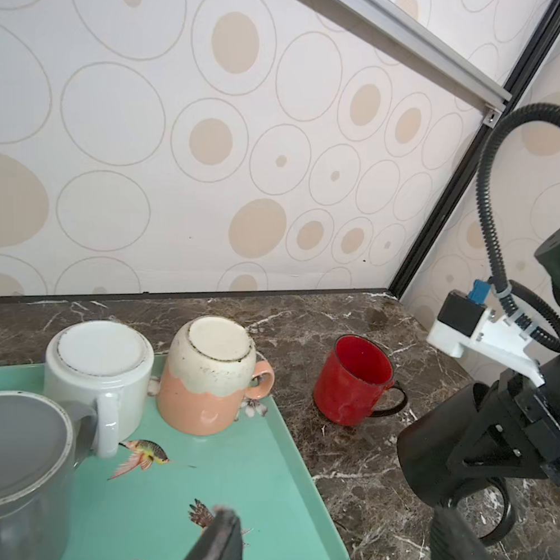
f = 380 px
With the camera looking straight north, which compass direction, west or east, leads from the peach mug at pixel (211, 364) toward the red cup? East.
To put a marker next to the red cup on the side farthest from the peach mug at pixel (211, 364), should it go on the left or right of the red cup in the photo? Right.
